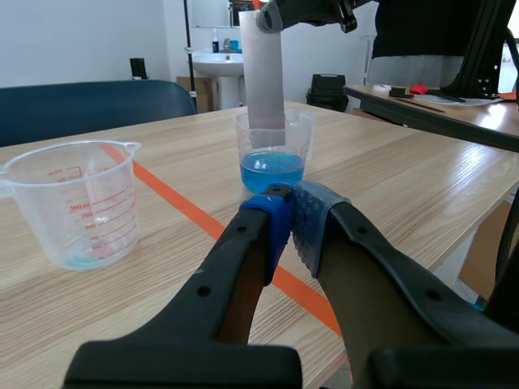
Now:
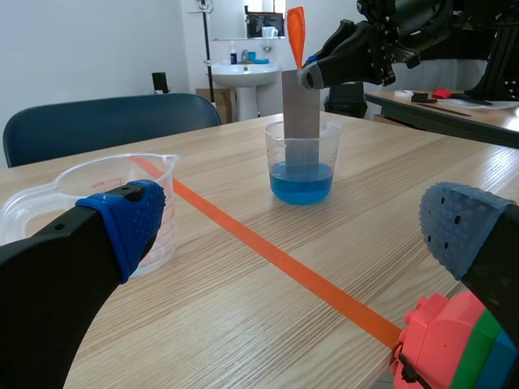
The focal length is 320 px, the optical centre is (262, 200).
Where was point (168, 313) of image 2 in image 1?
[124, 306]
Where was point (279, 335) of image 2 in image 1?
hidden
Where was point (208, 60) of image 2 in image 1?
[188, 47]
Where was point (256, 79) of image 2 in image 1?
[238, 68]
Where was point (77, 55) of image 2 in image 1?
[49, 36]
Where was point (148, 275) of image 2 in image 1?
[108, 267]
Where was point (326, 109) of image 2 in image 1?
[308, 102]
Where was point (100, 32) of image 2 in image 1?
[74, 12]
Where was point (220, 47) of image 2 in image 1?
[201, 34]
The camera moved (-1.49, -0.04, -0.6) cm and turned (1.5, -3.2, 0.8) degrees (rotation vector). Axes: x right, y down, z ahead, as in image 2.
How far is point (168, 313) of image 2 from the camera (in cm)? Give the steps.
Same point in image 1: (124, 306)
Lens distortion: small
Without the rotation = (124, 306) rotated by (-1.5, 3.2, -0.8) degrees = (145, 315)
Shift in x = 145 - 168 = -23 px
Pixels from centre = 145 - 262 = -117 px
Depth = (focal length * move right - pixels from centre * move ahead) / shift = (320 * (-1.49) - (-117) * (-0.6)) / (-23) = (-476.8 - 70.2) / (-23) = -547 / (-23) = 23.8 cm
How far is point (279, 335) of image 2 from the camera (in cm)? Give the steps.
Same point in image 1: hidden, so can't triangulate
Depth by eye: about 21.9 cm
